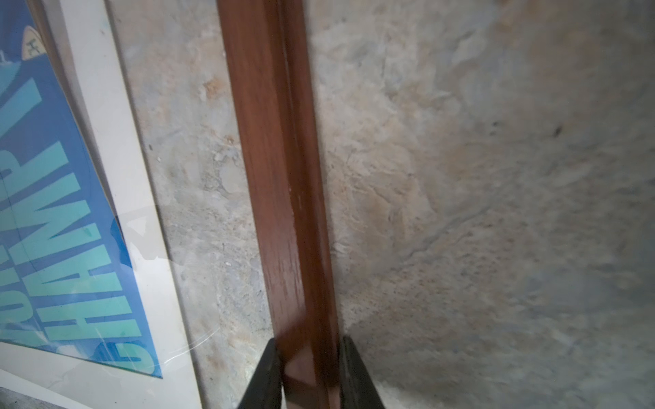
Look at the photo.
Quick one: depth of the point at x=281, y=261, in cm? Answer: 8.9 cm
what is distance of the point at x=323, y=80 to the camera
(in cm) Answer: 7.6 cm
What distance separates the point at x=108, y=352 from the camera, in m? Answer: 0.151 m
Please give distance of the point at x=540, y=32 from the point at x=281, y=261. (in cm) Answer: 9.6 cm
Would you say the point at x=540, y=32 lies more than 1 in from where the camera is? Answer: Yep
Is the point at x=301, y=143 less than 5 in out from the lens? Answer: Yep
